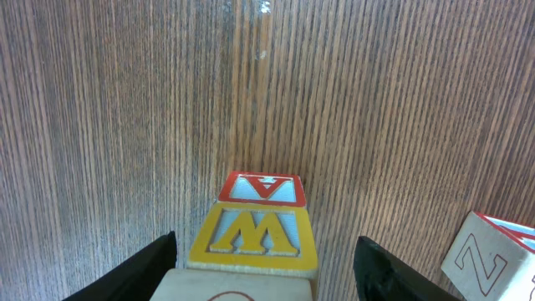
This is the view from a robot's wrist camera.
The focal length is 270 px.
How far left or right should I steer the arm to line up with the pale wooden cube near (186, 284), in inches? Leave out the unit. Positive means left.
Answer:
+0.6
Robot, how far forward along the approach axis is the red drawing near (471, 247) from your fingertips, in inches? Leave out the unit.
Answer:
0.5
Is the red drawing near (471, 247) positioned to the left or right of the gripper in this frame?
Answer:
right
